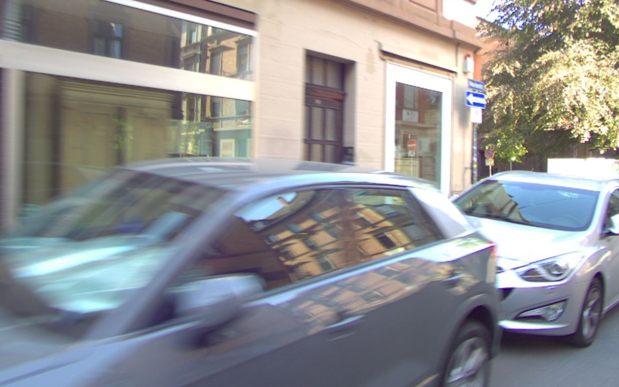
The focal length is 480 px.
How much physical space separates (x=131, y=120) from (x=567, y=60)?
2279 cm

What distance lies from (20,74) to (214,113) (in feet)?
9.42

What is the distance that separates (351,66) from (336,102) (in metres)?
0.61

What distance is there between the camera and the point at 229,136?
22.5 ft

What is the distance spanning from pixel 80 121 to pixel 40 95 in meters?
0.48

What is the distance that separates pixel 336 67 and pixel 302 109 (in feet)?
3.96

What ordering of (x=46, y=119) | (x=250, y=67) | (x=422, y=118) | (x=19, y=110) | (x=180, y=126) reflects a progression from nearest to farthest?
(x=19, y=110), (x=46, y=119), (x=180, y=126), (x=250, y=67), (x=422, y=118)

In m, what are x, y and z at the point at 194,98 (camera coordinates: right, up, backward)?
(-1.85, 1.45, -7.43)

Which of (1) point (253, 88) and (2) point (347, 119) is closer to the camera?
(1) point (253, 88)

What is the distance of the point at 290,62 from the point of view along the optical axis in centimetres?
682

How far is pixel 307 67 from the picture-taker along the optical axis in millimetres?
7459

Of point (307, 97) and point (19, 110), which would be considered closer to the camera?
point (19, 110)

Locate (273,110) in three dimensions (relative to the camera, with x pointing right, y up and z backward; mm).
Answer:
(-519, 1117, -6620)

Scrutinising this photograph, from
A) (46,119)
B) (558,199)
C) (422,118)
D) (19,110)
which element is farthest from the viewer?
(422,118)

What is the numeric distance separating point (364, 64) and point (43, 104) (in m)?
4.98

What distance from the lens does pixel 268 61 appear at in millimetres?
6526

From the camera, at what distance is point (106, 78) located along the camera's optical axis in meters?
4.92

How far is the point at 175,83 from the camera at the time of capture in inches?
217

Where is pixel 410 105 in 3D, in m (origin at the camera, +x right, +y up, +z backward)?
(2.15, 1.83, -10.35)

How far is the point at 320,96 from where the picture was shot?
7.61 metres

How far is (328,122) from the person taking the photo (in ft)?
27.5

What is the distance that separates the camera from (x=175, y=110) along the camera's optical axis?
6.38 meters

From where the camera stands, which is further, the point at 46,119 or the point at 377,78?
the point at 377,78
